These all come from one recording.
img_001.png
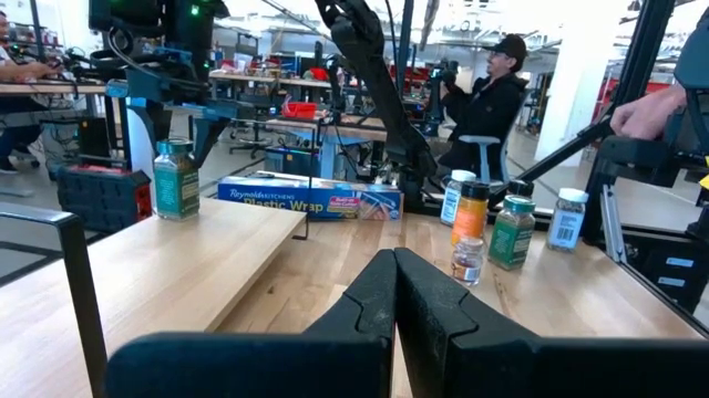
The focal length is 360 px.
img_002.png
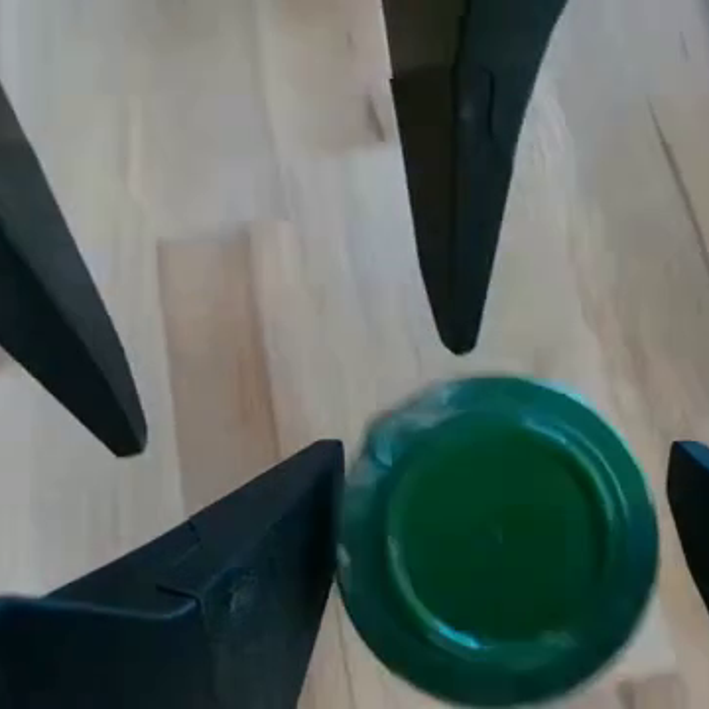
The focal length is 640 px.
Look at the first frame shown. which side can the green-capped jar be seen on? Left
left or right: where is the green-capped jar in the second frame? Right
